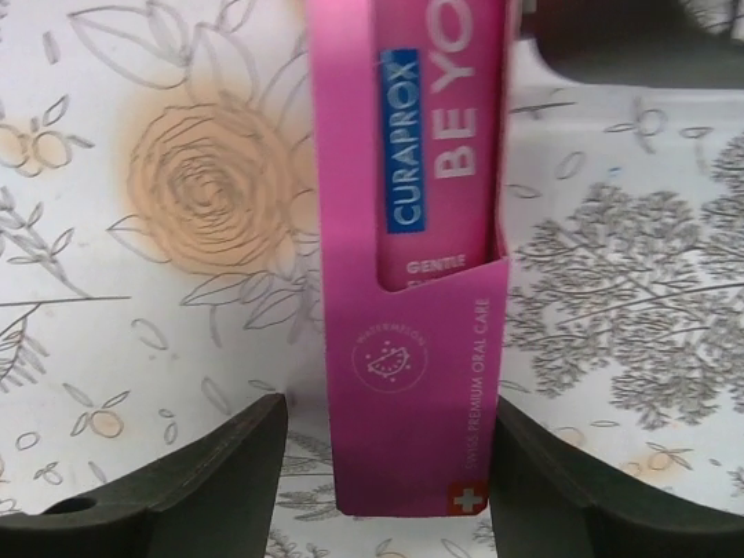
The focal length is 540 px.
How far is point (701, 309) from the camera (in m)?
0.141
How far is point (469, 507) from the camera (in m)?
0.130
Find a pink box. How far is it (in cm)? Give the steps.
Pixel: (415, 352)
Opposite edges: (323, 258), (506, 258)
Size in the image = 506 - 323 = 183 px
Physical size ≈ 3.5 cm
Depth = focal length * physical size / size in the image = 540 * 3.5 / 183 = 10.3 cm
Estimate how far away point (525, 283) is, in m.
0.139
